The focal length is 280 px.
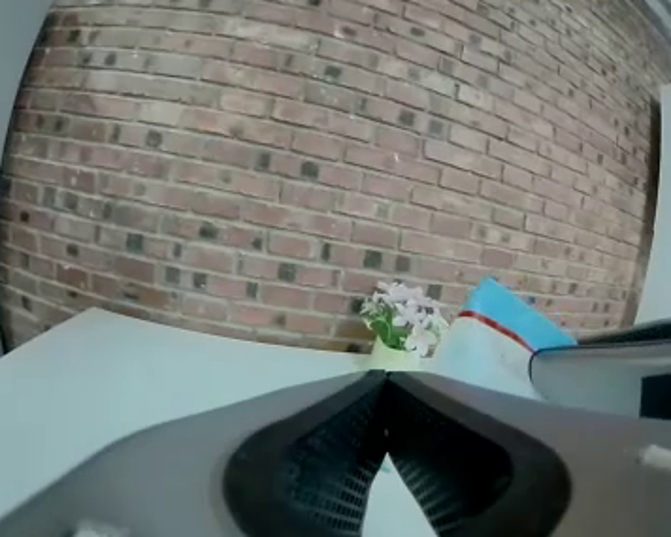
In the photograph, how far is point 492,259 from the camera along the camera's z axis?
2.273 feet

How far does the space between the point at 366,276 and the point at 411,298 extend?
127 millimetres

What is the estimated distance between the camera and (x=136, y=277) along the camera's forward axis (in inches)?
23.87

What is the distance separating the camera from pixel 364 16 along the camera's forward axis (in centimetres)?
52.3

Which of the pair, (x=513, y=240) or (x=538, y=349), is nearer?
(x=538, y=349)

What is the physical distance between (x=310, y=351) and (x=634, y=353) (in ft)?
2.04

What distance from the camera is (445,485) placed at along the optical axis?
2.78 inches

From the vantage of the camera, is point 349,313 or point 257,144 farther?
point 349,313

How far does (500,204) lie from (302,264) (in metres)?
0.54

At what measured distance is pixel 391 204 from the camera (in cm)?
63.3

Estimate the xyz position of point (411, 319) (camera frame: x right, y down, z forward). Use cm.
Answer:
(14.7, 10.2, 54.1)

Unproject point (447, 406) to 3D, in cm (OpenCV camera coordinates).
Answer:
(3.1, 4.1, 7.5)

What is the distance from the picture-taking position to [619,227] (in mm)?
736

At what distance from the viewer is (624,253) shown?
764mm

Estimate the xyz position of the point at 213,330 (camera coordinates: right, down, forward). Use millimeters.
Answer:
(-284, 147, 651)

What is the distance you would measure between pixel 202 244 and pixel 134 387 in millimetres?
317

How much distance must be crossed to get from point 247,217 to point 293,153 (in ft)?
0.56

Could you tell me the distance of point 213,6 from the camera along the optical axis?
486mm

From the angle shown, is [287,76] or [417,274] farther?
[417,274]

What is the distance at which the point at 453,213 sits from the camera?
2.146ft

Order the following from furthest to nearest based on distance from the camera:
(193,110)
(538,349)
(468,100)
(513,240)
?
(513,240)
(468,100)
(193,110)
(538,349)

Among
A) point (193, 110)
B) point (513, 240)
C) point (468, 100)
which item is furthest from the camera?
point (513, 240)

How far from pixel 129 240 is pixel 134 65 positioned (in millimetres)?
401
